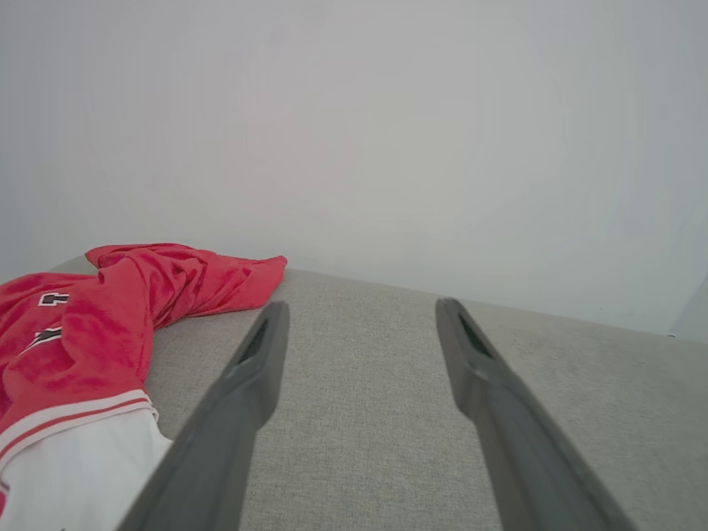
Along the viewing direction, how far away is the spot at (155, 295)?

31 cm

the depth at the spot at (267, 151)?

54 cm

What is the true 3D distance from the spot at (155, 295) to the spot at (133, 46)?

37 cm

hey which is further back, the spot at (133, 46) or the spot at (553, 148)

the spot at (553, 148)

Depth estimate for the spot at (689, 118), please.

57 cm

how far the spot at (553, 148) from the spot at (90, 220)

74 cm

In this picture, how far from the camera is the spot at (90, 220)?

56 cm

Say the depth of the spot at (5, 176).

53 cm

